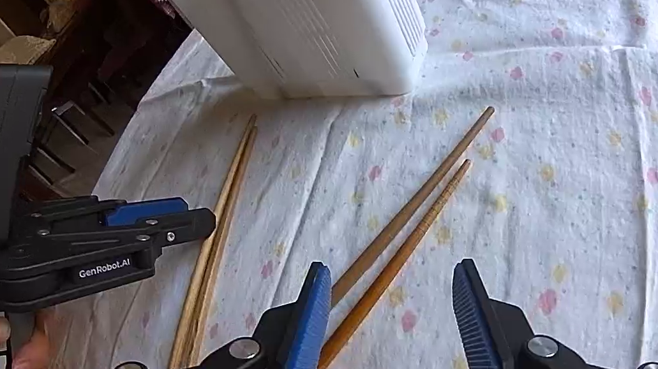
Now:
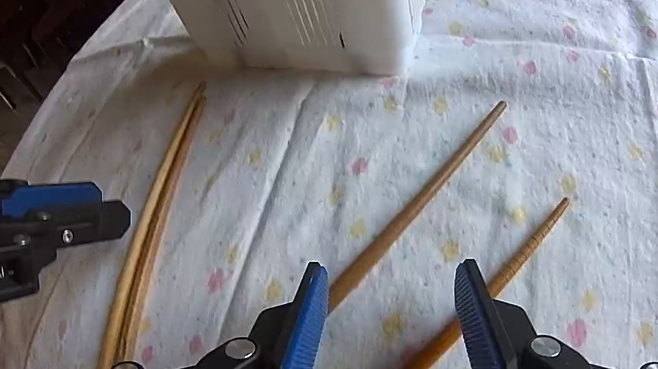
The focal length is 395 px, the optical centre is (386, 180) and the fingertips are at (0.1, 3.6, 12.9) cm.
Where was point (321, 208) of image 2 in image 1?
[345, 208]
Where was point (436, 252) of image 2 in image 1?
[432, 237]
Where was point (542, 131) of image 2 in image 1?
[526, 128]
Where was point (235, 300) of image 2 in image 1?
[281, 283]
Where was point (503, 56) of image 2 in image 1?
[494, 66]
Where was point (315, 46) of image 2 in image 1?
[337, 78]
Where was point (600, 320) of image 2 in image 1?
[570, 290]
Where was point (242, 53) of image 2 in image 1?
[283, 87]
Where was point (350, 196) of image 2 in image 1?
[368, 197]
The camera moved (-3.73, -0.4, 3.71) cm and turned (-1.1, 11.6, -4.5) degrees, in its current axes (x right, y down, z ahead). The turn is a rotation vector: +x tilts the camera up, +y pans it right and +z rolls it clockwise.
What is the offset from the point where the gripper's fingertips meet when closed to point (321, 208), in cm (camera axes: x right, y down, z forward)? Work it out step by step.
In image 1: (345, 208)
Lens distortion: small
Without the rotation = (345, 208) rotated by (1.1, -11.6, 4.5) degrees = (260, 195)
Shift in x = 260 - 321 = -61 px
Pixels from centre = 260 - 386 = -126 px
Depth = (focal length * move right - pixels from centre * move ahead) / shift = (395 * (-3.73) - (-126) * 3.71) / (-61) = (-1473.35 - (-467.46)) / (-61) = -1005.89 / (-61) = 16.5 cm
Right of the camera = (x - centre x) * depth / focal length = (321 - 386) * 16.5 / 395 = -2.7 cm
Down from the camera = (y - centre y) * depth / focal length = (208 - 180) * 16.5 / 395 = 1.2 cm
From the fingertips = (right, down, depth) - fingertips = (-2.7, 1.2, 16.5) - (0.1, 3.6, 12.9) = (-2.8, -2.4, 3.6) cm
Between the fingers? no
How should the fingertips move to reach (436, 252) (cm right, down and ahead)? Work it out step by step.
In image 1: (432, 237)
Lens distortion: small
Without the rotation = (432, 237) rotated by (1.1, -11.6, 4.5) degrees = (347, 229)
Shift in x = 347 - 436 = -89 px
Pixels from centre = 347 - 386 = -39 px
Depth = (focal length * move right - pixels from centre * move ahead) / shift = (395 * (-3.73) - (-39) * 3.71) / (-89) = (-1473.35 - (-144.69)) / (-89) = -1328.66 / (-89) = 14.9 cm
Right of the camera = (x - centre x) * depth / focal length = (436 - 386) * 14.9 / 395 = 1.9 cm
Down from the camera = (y - centre y) * depth / focal length = (252 - 180) * 14.9 / 395 = 2.7 cm
From the fingertips = (right, down, depth) - fingertips = (1.9, 2.7, 14.9) - (0.1, 3.6, 12.9) = (1.8, -0.9, 2.0) cm
Between the fingers? no
